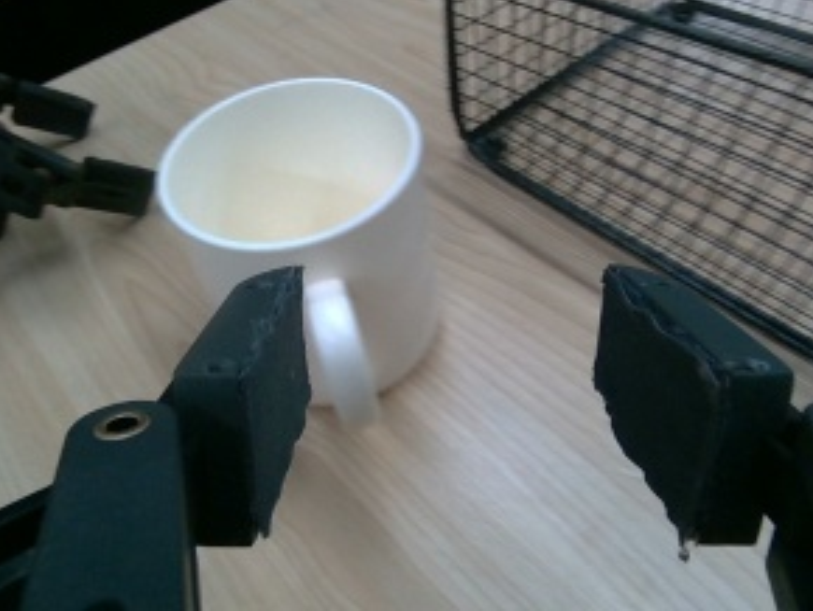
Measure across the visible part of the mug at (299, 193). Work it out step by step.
True size ≈ 11.2 cm
Endpoints: (213, 105), (434, 332)
Size in the image = sqrt((434 - 213)^2 + (332 - 105)^2) = 317 px
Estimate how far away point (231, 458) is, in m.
0.071
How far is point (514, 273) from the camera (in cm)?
26.3
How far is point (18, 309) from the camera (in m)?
0.279
